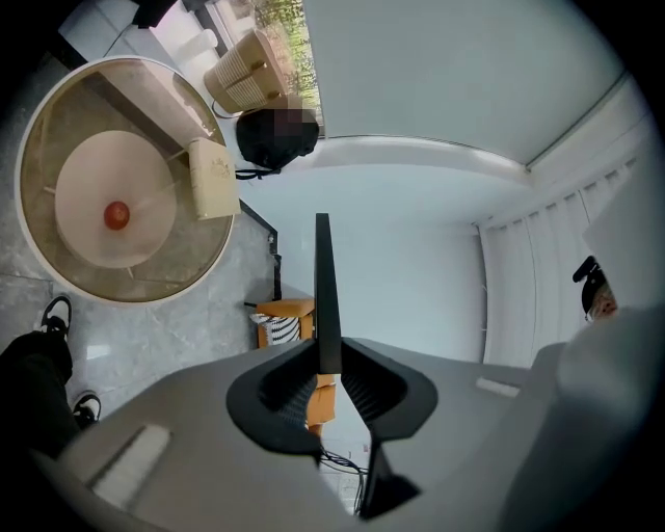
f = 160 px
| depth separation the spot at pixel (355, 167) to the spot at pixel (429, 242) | 87.0 centimeters. |
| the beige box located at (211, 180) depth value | 33.6 centimeters. |
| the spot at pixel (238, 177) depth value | 69.2 centimeters. |
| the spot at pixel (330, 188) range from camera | 101.0 centimeters. |
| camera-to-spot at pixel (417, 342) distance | 157.2 centimeters. |
